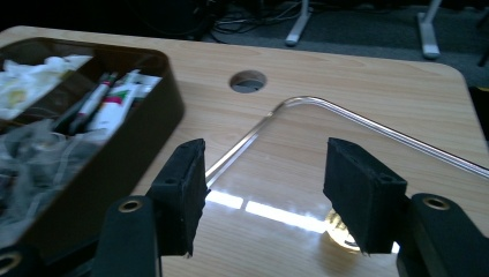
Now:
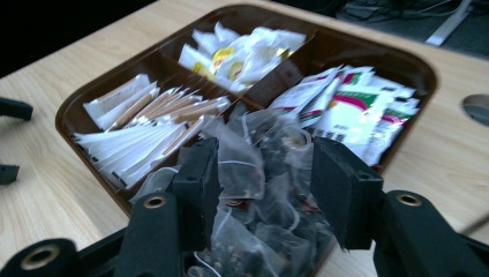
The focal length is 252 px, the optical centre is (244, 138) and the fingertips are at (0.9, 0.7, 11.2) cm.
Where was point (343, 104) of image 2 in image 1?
[108, 104]
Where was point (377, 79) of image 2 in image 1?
[139, 76]
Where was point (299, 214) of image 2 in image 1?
[37, 197]
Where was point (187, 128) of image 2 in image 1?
out of view
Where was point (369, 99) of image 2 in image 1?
[123, 95]
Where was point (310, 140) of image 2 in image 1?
[64, 139]
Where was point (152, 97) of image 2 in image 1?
out of view
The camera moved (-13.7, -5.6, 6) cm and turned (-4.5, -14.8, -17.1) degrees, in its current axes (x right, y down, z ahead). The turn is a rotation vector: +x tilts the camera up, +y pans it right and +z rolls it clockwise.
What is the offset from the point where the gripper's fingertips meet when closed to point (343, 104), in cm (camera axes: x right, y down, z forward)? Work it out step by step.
In image 1: (108, 104)
Lens distortion: small
Corrected for the turn = (108, 104) rotated by (4.5, 14.8, 17.1) degrees = (198, 61)
Parallax in x = 198 - 343 = -145 px
Pixels from centre = 198 - 244 = -46 px
Depth = (focal length × move right - pixels from centre × move ahead) / parallax = (252 × (-13.7) - (-46) × 6) / (-145) = (-3452.4 - (-276)) / (-145) = -3176.4 / (-145) = 21.9 cm
Right of the camera = (x - centre x) × depth / focal length = (343 - 244) × 21.9 / 252 = 8.6 cm
Down from the camera = (y - centre y) × depth / focal length = (104 - 138) × 21.9 / 252 = -3.0 cm
From the fingertips = (right, down, depth) - fingertips = (8.6, -3.0, 21.9) - (0.9, 0.7, 11.2) = (7.7, -3.7, 10.7) cm
Between the fingers? no
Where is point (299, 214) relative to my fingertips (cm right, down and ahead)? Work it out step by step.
In image 1: (37, 197)
Lens distortion: small
Corrected for the turn = (37, 197) rotated by (4.5, 14.8, 17.1) degrees = (125, 125)
Parallax in x = 125 - 299 = -174 px
Pixels from centre = 125 - 244 = -119 px
Depth = (focal length × move right - pixels from centre × move ahead) / parallax = (252 × (-13.7) - (-119) × 6) / (-174) = (-3452.4 - (-714)) / (-174) = -2738.4 / (-174) = 15.7 cm
Right of the camera = (x - centre x) × depth / focal length = (299 - 244) × 15.7 / 252 = 3.4 cm
Down from the camera = (y - centre y) × depth / focal length = (214 - 138) × 15.7 / 252 = 4.7 cm
From the fingertips = (right, down, depth) - fingertips = (3.4, 4.7, 15.7) - (0.9, 0.7, 11.2) = (2.5, 4.0, 4.5) cm
Between the fingers? no
